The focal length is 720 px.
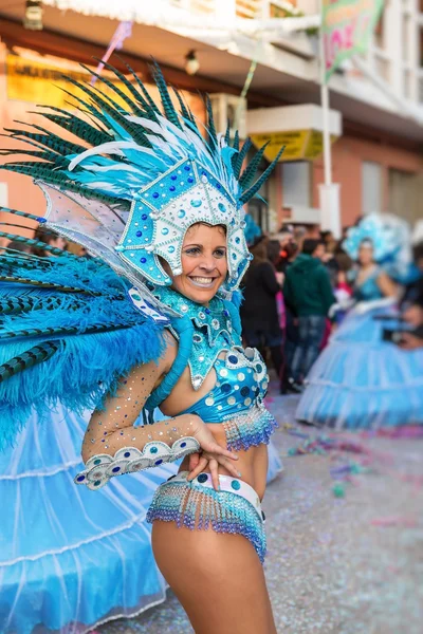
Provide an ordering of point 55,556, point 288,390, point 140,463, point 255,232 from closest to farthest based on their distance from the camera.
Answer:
point 140,463 < point 55,556 < point 255,232 < point 288,390

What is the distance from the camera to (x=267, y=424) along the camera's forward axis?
1973mm

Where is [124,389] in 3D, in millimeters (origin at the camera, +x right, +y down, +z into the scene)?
(-215, 179, 1767)

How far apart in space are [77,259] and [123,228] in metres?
0.16

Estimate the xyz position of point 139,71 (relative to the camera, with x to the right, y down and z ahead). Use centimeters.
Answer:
(-78, -263, 766)

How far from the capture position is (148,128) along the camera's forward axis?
1925 millimetres

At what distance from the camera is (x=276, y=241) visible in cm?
759

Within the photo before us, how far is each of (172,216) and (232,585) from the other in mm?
932

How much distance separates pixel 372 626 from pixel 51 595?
240cm

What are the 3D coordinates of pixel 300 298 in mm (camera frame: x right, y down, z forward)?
(859, -178, 6883)

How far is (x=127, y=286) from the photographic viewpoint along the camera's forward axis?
1907mm

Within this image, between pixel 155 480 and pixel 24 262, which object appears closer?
pixel 24 262

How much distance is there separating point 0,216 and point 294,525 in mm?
3630

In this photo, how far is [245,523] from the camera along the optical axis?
180 cm

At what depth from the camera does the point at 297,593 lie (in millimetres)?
3152

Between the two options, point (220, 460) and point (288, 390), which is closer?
point (220, 460)

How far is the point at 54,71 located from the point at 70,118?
5206 millimetres

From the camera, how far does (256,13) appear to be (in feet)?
16.6

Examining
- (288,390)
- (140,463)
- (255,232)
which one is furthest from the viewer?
(288,390)

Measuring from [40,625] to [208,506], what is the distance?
3.91 ft

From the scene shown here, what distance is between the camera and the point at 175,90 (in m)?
2.08

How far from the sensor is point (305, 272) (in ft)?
21.8

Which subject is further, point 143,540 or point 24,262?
point 143,540
